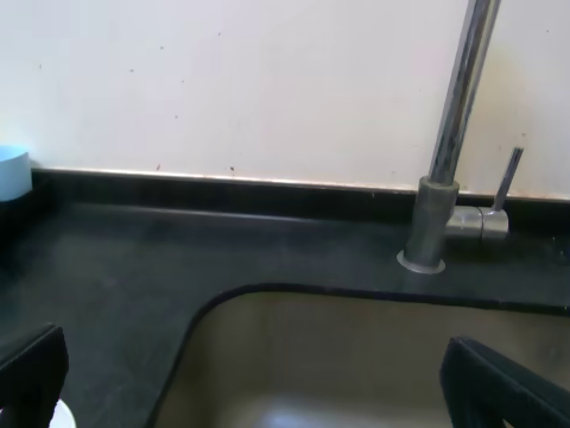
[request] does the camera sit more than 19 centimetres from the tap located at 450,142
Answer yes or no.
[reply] yes
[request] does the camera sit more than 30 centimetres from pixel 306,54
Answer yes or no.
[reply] yes
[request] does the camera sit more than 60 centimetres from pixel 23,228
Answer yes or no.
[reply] no
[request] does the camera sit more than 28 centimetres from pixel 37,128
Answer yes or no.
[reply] yes
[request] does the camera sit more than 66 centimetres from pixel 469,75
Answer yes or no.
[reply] no
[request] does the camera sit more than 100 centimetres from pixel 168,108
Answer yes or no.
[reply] no
